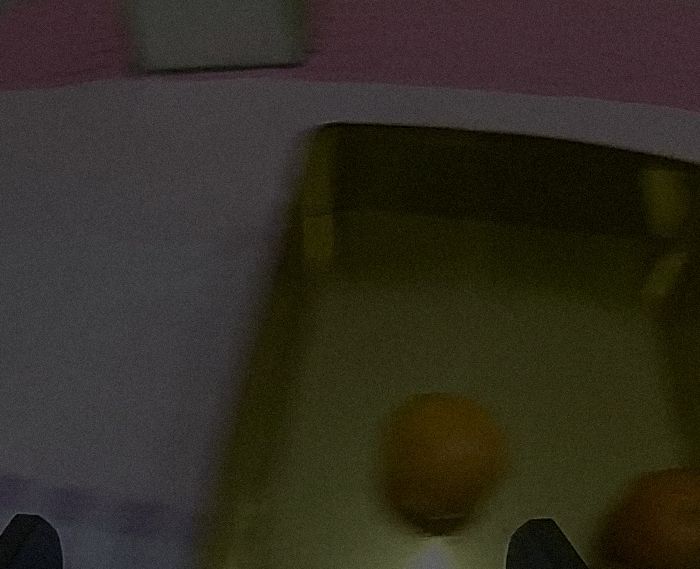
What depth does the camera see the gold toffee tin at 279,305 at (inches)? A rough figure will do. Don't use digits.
Nine inches
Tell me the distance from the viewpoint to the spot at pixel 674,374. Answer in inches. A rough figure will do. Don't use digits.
Nine inches
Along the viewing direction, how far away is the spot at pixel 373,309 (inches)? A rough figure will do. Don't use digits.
Ten inches
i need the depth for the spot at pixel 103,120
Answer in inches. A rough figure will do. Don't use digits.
Fourteen inches
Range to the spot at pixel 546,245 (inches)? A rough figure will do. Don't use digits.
Eleven inches
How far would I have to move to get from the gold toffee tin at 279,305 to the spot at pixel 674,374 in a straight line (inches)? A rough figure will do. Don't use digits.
Six inches
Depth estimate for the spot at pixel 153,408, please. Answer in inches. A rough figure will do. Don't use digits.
Nine inches
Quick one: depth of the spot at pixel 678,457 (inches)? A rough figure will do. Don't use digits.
Nine inches
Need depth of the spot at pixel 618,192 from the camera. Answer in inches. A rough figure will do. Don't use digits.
Ten inches
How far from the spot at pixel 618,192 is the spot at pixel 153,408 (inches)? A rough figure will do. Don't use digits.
Eight inches
